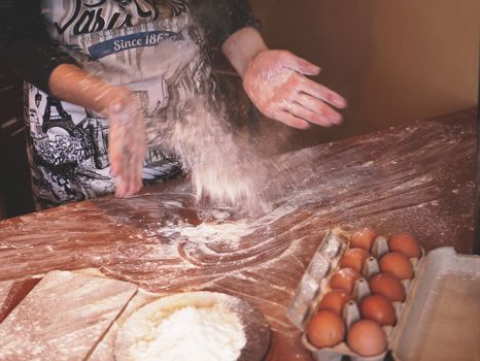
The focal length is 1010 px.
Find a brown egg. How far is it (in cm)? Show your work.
Pixel: (326, 329)
Edges: (308, 336), (343, 322)
Apparent size = sqrt((343 - 308)^2 + (336 - 322)^2) = 38 px
Real size ≈ 4.5 cm
Distance = focal length * real size / apparent size = 1010 * 4.5 / 38 = 119.6 cm
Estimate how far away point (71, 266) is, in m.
1.469
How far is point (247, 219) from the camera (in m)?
1.556
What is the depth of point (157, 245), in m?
1.500
